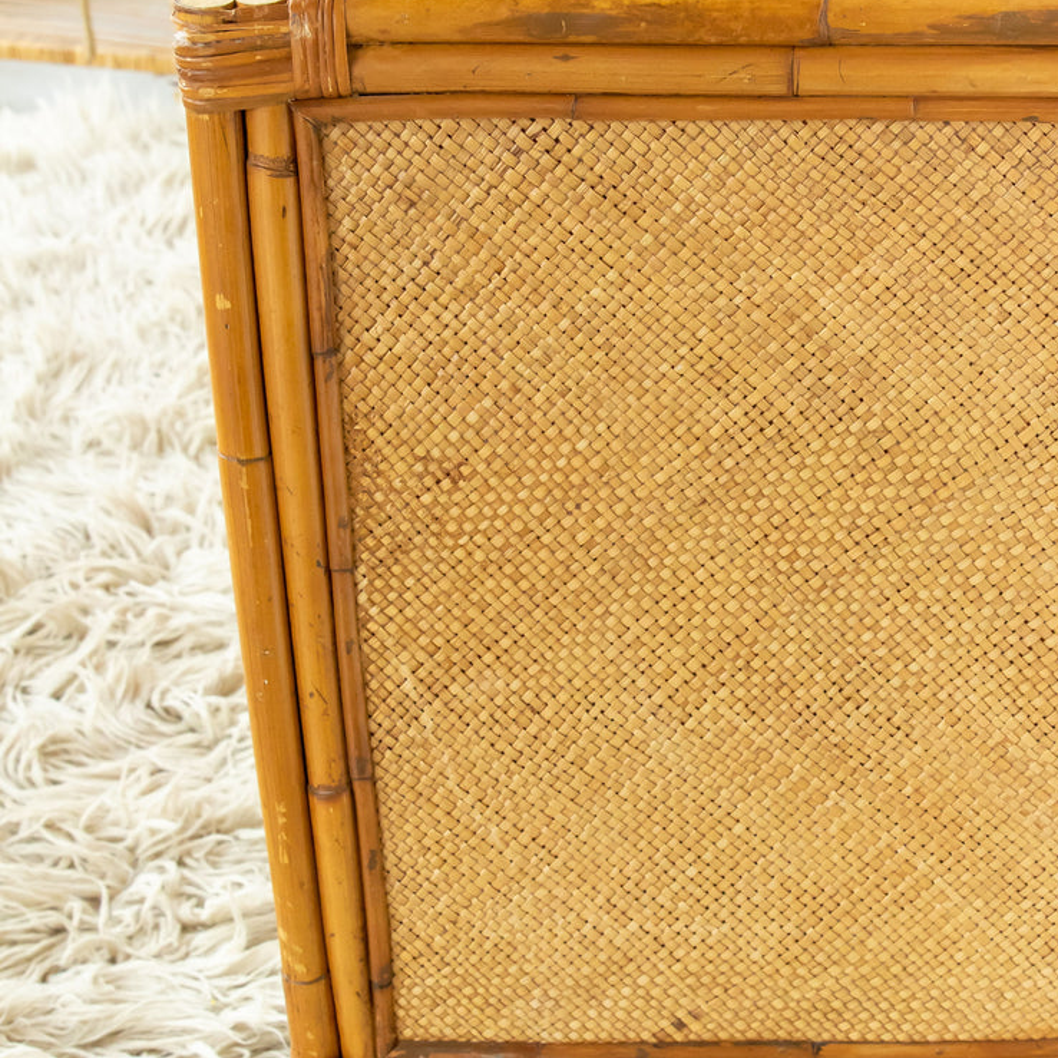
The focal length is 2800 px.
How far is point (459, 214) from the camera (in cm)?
128.8
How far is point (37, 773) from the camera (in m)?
1.861
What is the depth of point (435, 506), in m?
1.344
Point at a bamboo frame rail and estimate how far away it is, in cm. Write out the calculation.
Location: (310, 556)
Endpoints: (263, 106), (357, 1052)
Span in pixels = sqrt((357 - 263)**2 + (1052 - 106)**2) = 951 px
Actual span ~ 45.5 cm
Depth = focal length * actual span / span in pixels = 2800 * 45.5 / 951 = 134.0 cm
